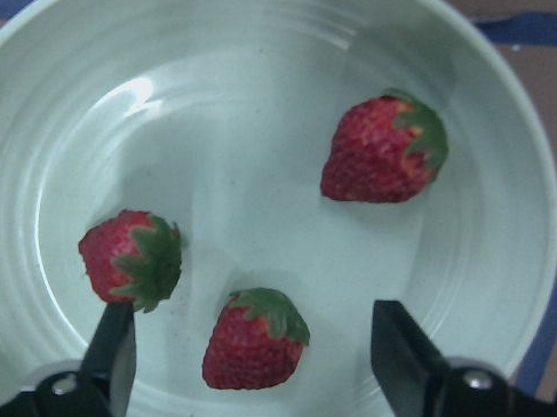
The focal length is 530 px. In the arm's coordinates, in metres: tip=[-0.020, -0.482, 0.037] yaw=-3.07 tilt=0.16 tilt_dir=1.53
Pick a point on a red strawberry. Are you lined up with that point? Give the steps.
Red strawberry: pixel (260, 335)
Spot straight below the gripper: (251, 273)
Gap right in the picture: about 0.002 m
Gap up in the picture: about -0.012 m
Picture right, in the arm's axes = (cos(yaw), sin(yaw)) = (cos(-3.07), sin(-3.07)) = (-0.997, -0.072)
Picture up, in the arm's axes = (-sin(yaw), cos(yaw)) = (0.072, -0.997)
Move = gap right * picture right + gap up * picture up = 0.002 * (-0.997, -0.072) + (-0.012) * (0.072, -0.997) = (-0.003, 0.012) m
Target = tip + move = (-0.020, -0.482) + (-0.003, 0.012) = (-0.023, -0.470) m
Distance to move = sqrt((-0.003)^2 + 0.012^2) = 0.012 m
Lined up (within 0.02 m)? 0.012 < 0.02, so yes
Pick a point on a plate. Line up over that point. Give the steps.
Plate: pixel (178, 83)
Spot straight below the gripper: (251, 273)
Gap right in the picture: about -0.022 m
Gap up in the picture: about 0.067 m
Picture right, in the arm's axes = (cos(yaw), sin(yaw)) = (cos(-3.07), sin(-3.07)) = (-0.997, -0.072)
Picture up, in the arm's axes = (-sin(yaw), cos(yaw)) = (0.072, -0.997)
Move = gap right * picture right + gap up * picture up = -0.022 * (-0.997, -0.072) + 0.067 * (0.072, -0.997) = (0.027, -0.065) m
Target = tip + move = (-0.020, -0.482) + (0.027, -0.065) = (0.007, -0.547) m
Distance to move = sqrt(0.027^2 + (-0.065)^2) = 0.070 m
Lined up before the move (within 0.02 m)? 0.070 >= 0.02, so no
